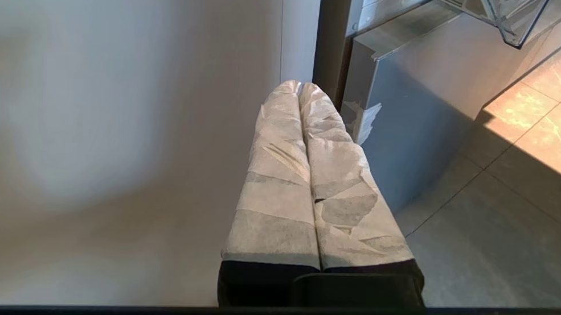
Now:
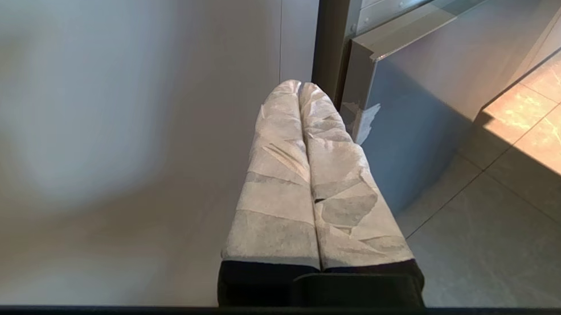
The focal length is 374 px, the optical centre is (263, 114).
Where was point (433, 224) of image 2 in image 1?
[433, 223]
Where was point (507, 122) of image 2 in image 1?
[507, 121]
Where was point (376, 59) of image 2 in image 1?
[377, 59]
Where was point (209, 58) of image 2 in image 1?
[210, 57]
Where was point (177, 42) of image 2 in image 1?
[178, 41]
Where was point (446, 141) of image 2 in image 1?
[447, 140]
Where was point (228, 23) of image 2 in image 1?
[228, 22]
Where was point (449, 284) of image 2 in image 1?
[448, 282]
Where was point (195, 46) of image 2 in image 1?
[196, 45]
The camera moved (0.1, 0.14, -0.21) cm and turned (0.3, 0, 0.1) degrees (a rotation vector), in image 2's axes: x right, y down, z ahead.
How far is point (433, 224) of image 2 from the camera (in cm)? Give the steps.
Match in image 1: (433, 223)
Lens distortion: small
With the camera's turn undone = (433, 223) rotated by (-0.3, 0, -0.1) degrees = (433, 225)
Parallax in y = 225 - 224 = 1 px, too small to triangulate
Estimated depth ~ 118.1 cm
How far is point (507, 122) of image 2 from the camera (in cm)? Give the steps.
Match in image 1: (507, 121)
Lens distortion: small
With the camera's turn undone = (507, 121) rotated by (-0.3, 0, -0.1) degrees = (507, 123)
Parallax in y = 123 - 122 = 1 px, too small to triangulate
Estimated depth ~ 147.5 cm
